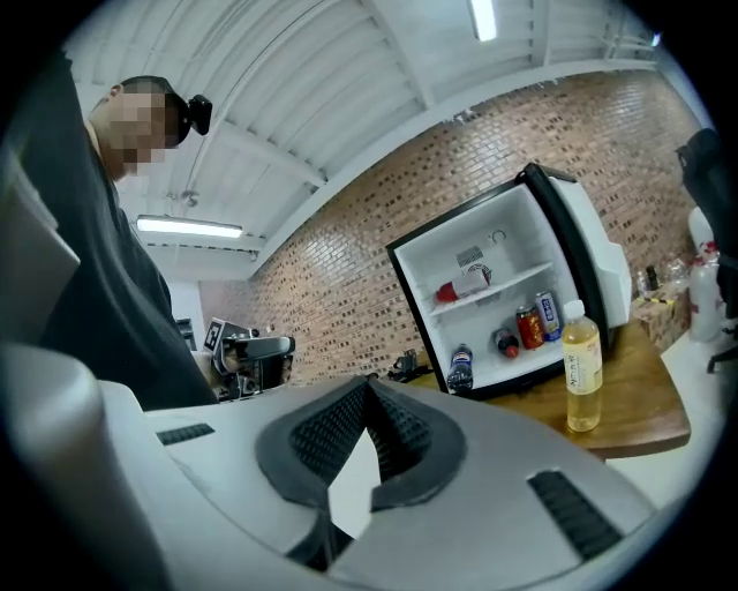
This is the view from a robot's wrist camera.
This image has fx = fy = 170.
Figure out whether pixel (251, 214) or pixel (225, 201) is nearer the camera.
pixel (225, 201)

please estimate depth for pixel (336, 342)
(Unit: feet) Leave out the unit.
6.9

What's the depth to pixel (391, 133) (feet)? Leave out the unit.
5.1

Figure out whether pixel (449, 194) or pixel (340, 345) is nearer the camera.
pixel (449, 194)

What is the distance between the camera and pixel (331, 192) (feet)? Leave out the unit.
6.5

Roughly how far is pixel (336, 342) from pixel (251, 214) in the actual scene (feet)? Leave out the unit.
7.2

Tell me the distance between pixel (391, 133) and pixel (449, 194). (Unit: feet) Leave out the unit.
3.4

